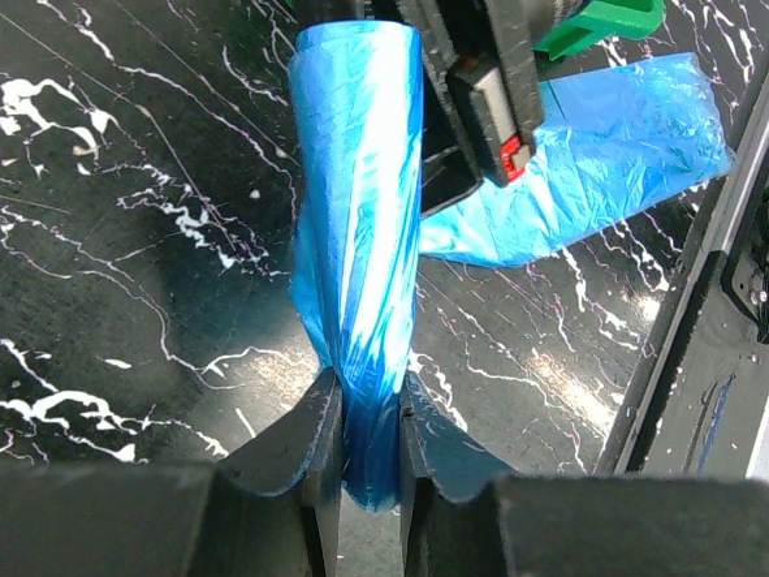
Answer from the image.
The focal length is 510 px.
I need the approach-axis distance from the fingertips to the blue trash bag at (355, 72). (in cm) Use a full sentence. Along the tool axis, the blue trash bag at (355, 72) sits beyond the tool tip by 3.2 cm.
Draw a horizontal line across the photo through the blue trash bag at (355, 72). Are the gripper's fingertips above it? No.
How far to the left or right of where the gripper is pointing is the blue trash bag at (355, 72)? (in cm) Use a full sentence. The TCP must translate sideways to align with the blue trash bag at (355, 72), by 0.3 cm to the left.
